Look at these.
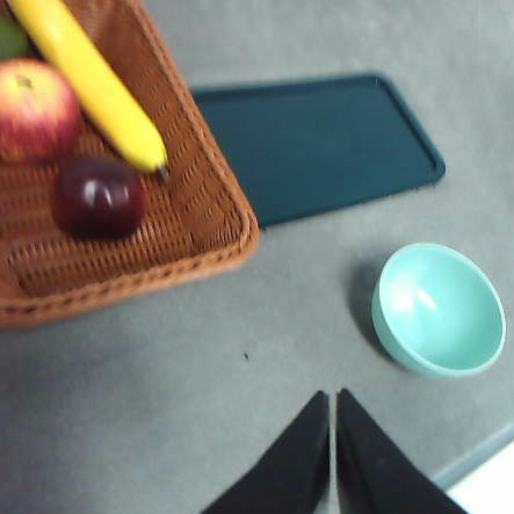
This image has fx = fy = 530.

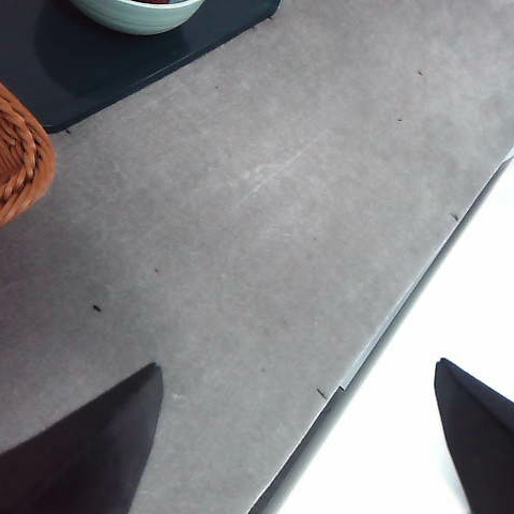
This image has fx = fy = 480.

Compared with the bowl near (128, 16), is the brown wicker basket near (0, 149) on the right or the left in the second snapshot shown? Left.
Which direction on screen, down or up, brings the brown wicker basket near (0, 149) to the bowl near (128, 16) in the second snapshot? Up.
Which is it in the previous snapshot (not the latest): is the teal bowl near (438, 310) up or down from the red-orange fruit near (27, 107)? Down.
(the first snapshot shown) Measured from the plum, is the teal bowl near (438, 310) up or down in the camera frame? Down.
